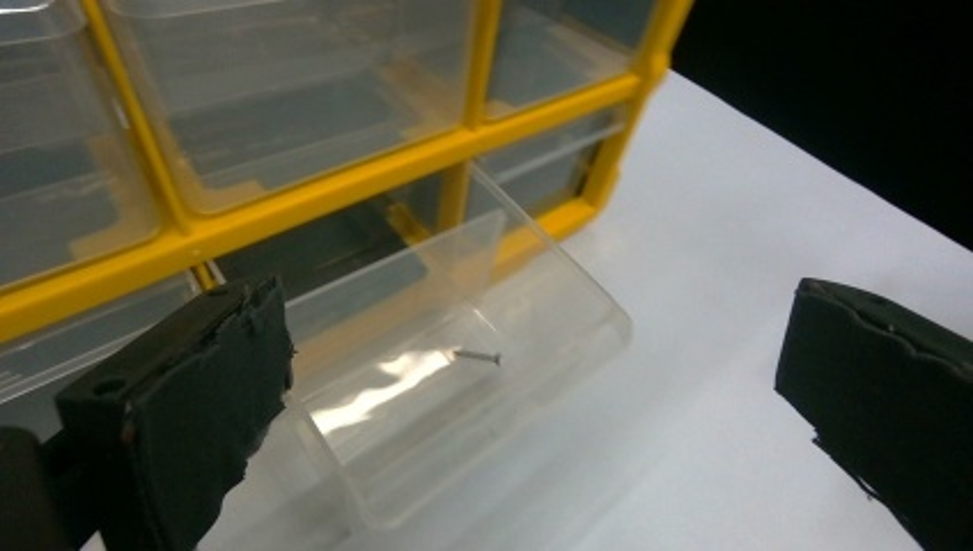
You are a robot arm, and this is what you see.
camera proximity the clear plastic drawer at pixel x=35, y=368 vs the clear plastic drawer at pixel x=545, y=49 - the clear plastic drawer at pixel x=35, y=368
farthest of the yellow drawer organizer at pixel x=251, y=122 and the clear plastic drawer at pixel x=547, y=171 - the clear plastic drawer
